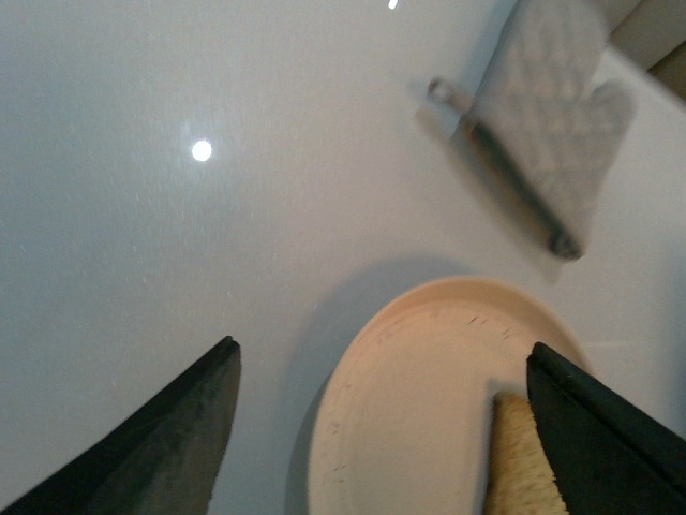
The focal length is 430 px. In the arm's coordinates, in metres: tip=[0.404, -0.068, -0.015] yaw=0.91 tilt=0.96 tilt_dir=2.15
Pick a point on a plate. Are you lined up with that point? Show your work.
Plate: pixel (429, 387)
Spot straight below the gripper: (233, 389)
Gap right in the image ≈ 0.118 m
Gap up in the image ≈ 0.006 m
Image right, in the arm's axes = (cos(yaw), sin(yaw)) = (cos(0.91), sin(0.91)) = (0.614, 0.790)
Image up, in the arm's axes = (-sin(yaw), cos(yaw)) = (-0.790, 0.614)
Move = gap right × image right + gap up × image up = 0.118 × (0.614, 0.790) + 0.006 × (-0.790, 0.614) = (0.068, 0.097) m
Target = tip + move = (0.404, -0.068) + (0.068, 0.097) = (0.472, 0.029) m
Distance to move = √(0.068² + 0.097²) = 0.118 m
Lined up (within 0.02 m)? 0.118 ≥ 0.02, so no
